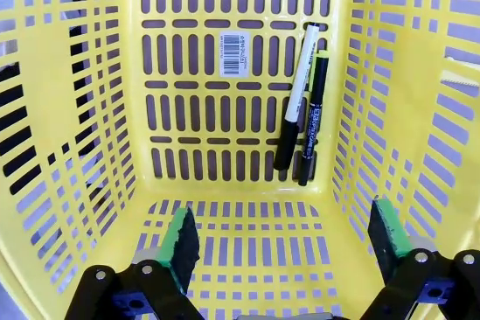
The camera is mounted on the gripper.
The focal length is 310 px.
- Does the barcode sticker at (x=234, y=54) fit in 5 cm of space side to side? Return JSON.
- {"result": true}
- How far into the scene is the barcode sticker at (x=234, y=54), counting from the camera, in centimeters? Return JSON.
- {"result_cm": 27}
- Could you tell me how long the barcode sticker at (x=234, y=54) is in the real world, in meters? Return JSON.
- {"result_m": 0.04}
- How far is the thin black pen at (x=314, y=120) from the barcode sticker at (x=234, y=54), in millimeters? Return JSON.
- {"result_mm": 93}
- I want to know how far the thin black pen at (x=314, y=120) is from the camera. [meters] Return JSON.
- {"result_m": 0.29}
